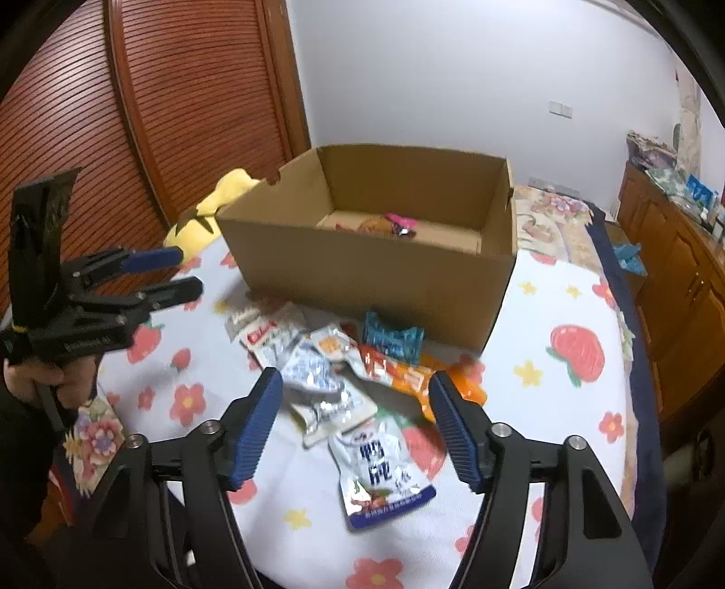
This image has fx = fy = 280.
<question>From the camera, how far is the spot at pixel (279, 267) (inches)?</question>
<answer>That's 11.5 inches.</answer>
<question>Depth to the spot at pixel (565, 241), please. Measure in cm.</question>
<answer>Estimated at 81.7 centimeters.</answer>
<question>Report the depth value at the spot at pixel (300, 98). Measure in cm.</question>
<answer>Depth: 181.2 centimeters.</answer>
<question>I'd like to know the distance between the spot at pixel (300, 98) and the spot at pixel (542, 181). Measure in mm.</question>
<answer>I get 1999 millimeters.</answer>
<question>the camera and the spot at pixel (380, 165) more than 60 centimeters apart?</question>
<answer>nope</answer>
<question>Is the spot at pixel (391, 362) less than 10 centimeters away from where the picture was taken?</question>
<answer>nope</answer>
